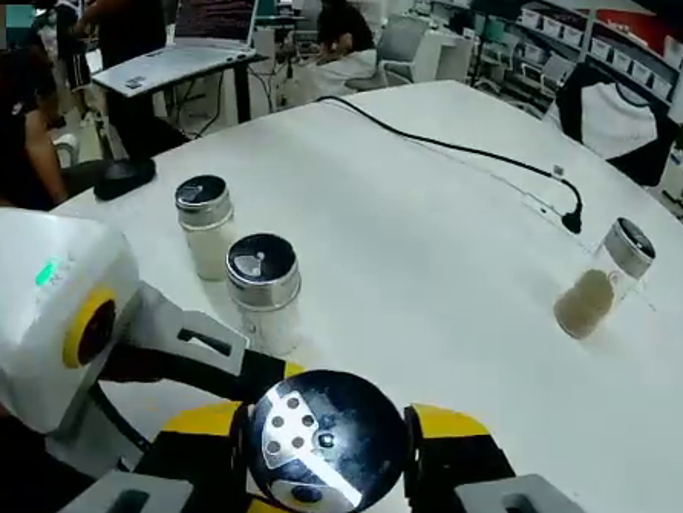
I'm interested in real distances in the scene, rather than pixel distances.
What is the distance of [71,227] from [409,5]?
6310 mm

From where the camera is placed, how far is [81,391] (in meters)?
0.084

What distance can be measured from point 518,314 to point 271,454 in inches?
11.05

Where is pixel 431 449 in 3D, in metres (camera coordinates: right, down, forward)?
(0.025, 0.052, 0.074)

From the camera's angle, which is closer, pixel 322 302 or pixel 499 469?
pixel 499 469

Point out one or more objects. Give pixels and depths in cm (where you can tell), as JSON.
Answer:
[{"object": "lid", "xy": [326, 443], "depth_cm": 9.5}, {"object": "black cable", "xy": [467, 149]}]

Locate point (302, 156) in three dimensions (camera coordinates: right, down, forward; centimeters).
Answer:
(-5.6, -14.6, 45.4)

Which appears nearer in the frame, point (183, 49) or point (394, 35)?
point (183, 49)

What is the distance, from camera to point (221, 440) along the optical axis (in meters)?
0.075

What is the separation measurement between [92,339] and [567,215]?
545 mm

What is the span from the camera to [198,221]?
0.230 m

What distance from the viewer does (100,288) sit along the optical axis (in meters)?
0.069

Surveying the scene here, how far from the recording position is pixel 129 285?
92 mm

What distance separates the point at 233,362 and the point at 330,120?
1.704 ft

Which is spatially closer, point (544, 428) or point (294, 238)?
point (544, 428)

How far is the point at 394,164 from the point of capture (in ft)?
1.516

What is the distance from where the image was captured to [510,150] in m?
0.573

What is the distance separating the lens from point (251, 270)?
0.181 metres
